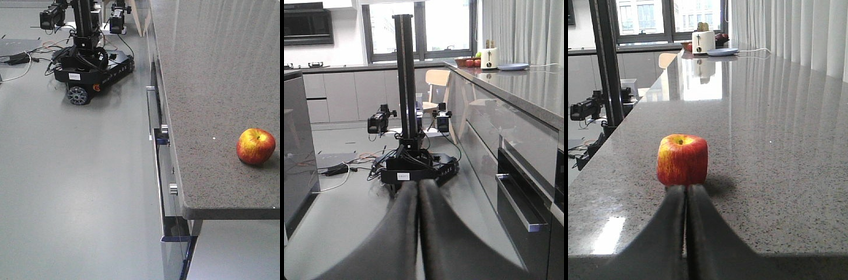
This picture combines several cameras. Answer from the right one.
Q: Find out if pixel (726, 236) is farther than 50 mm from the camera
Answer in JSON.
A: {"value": true}
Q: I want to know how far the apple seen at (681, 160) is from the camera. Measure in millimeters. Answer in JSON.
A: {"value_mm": 347}
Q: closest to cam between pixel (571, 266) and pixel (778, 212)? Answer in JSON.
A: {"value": "pixel (571, 266)"}
